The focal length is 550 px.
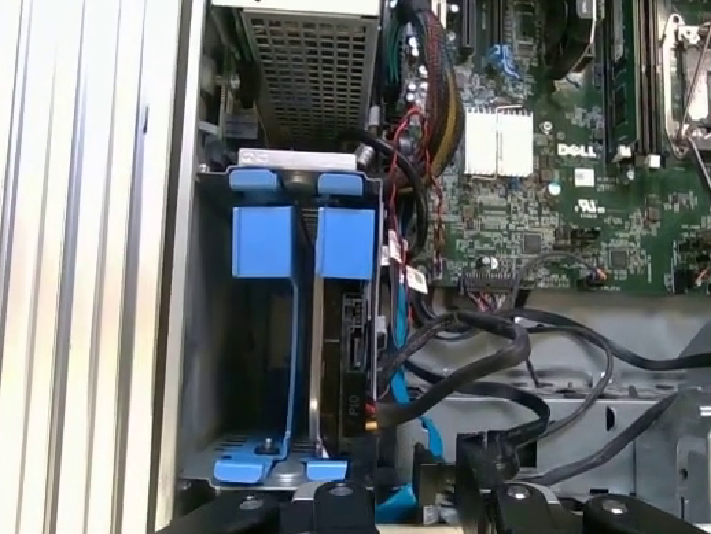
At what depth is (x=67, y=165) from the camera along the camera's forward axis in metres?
0.351

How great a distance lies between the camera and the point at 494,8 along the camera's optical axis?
36.7 centimetres

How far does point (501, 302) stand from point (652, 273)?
0.106 meters

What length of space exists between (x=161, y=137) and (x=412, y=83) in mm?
166

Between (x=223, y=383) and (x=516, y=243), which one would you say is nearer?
(x=223, y=383)

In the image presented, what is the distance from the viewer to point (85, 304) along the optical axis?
0.338 metres

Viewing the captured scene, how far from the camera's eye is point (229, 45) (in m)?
0.228

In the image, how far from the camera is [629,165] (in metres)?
0.354

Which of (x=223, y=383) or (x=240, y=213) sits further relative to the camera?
(x=223, y=383)

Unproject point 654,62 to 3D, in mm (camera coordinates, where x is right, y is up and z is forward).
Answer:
(199, 136, 359)

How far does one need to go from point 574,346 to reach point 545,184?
10.8 cm

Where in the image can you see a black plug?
[482,446]

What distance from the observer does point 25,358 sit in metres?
0.330

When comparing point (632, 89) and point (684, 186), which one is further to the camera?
point (684, 186)

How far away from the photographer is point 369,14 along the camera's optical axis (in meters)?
0.205

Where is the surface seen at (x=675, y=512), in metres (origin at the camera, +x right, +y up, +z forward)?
(0.135, -0.103, 0.218)

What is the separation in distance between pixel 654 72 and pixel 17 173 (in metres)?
0.416

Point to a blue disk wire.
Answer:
(398, 391)

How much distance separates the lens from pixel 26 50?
36.1 cm
